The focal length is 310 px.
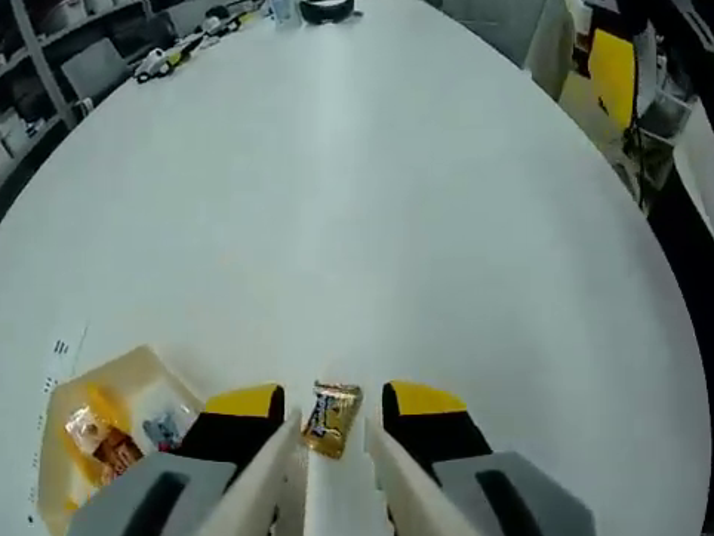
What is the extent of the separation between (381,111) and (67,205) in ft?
1.659

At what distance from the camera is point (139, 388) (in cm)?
16.8

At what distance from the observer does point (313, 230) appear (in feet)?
0.819

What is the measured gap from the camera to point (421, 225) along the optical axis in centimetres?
24.3

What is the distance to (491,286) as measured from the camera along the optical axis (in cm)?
20.7

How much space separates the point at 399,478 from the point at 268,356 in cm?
14.7

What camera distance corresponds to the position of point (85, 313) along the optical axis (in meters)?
0.217

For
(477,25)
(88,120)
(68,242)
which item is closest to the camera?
(68,242)

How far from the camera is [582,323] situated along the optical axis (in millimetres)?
181

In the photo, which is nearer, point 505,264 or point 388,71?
point 505,264

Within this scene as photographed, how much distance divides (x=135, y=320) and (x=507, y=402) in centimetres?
28.1

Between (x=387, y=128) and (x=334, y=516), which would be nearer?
(x=334, y=516)

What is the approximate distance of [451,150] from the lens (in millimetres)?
297

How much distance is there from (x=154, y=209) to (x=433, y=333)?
1.005 feet

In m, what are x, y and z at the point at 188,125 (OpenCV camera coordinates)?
(-0.261, -0.222, 0.401)

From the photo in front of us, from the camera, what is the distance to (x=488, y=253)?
223 mm

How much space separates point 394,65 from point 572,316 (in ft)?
1.525

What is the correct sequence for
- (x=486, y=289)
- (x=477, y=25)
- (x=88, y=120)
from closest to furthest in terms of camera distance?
(x=486, y=289) < (x=88, y=120) < (x=477, y=25)

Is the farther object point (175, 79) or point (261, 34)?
point (261, 34)

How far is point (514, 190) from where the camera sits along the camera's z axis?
0.258 m

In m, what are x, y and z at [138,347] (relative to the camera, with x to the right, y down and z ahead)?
(-0.139, 0.054, 0.161)

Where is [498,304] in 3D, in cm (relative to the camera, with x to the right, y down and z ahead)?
(9.7, 2.6, 19.9)

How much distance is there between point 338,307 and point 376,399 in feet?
0.220
